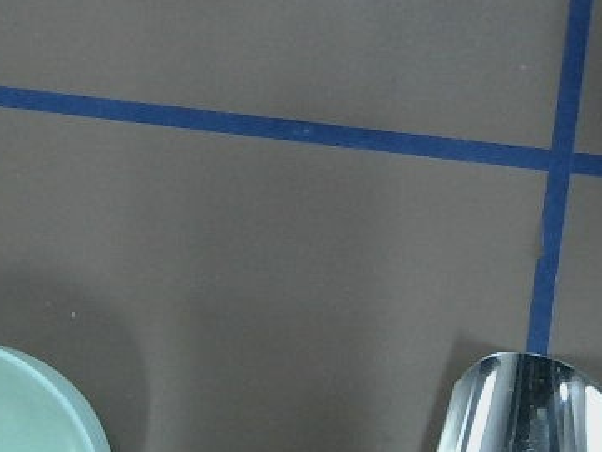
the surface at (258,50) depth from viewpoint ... 0.368 metres
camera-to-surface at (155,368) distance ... 0.373 metres
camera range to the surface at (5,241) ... 0.386 metres
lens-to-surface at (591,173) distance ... 0.342 metres
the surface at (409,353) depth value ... 0.353 metres
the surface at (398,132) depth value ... 0.357 metres
